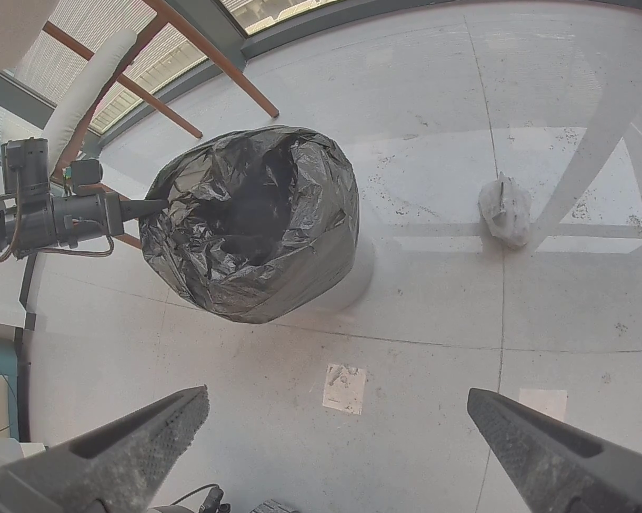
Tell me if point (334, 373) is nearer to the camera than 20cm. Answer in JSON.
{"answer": false}
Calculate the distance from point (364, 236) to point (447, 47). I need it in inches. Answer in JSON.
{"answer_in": 21.1}
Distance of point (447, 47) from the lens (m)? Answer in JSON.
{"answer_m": 0.533}
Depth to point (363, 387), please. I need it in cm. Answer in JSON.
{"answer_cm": 42.2}
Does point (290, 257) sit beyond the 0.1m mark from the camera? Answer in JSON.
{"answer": true}
